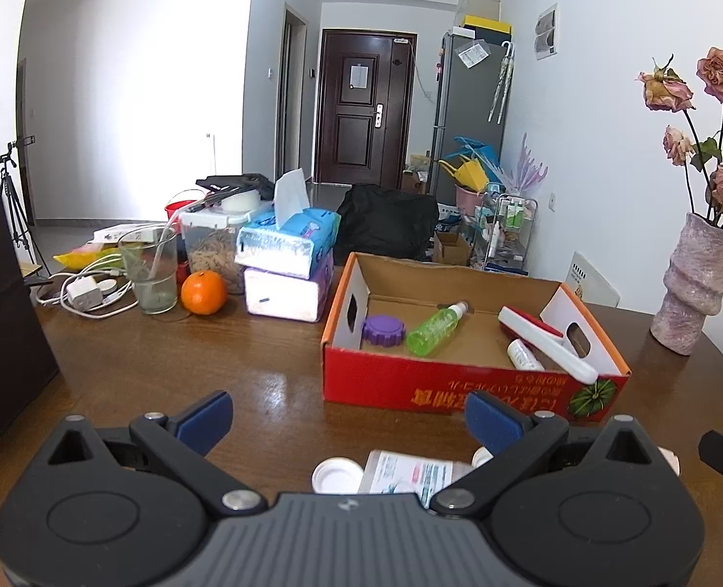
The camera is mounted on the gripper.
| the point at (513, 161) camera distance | 2.4 m |
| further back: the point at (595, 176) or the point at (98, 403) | the point at (595, 176) |
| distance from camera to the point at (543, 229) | 1.8 m |
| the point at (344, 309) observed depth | 0.4 m |
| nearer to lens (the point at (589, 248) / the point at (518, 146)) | the point at (589, 248) |
